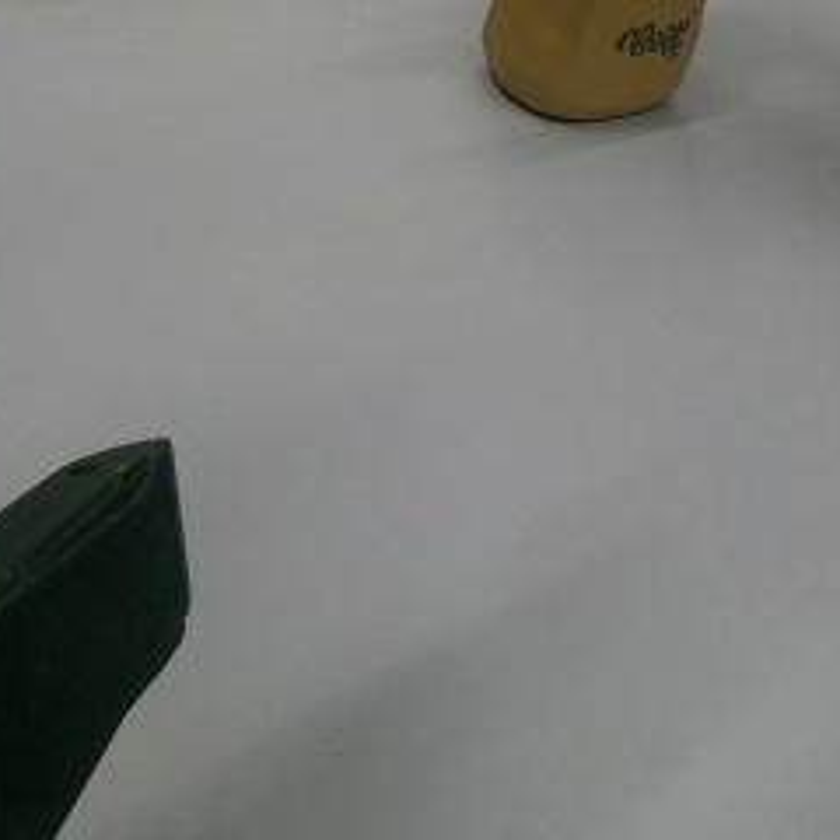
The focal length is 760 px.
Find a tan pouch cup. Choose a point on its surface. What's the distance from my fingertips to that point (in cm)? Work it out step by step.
Where the fingertips would meet: at (534, 470), depth: about 11.4 cm
Tan pouch cup: at (589, 57), depth: about 27.6 cm
Ahead = object depth - fingertip depth = 27.6 - 11.4 = 16.2 cm
Right of the fingertips: about 3.4 cm
Down from the fingertips: about -14.0 cm
Distance = sqrt(ahead^2 + right^2 + down^2) = sqrt(16.2^2 + 3.4^2 + (-14.0)^2) = 21.7 cm
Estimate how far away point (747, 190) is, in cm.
28.0
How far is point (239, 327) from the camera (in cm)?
20.0
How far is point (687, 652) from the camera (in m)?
0.153
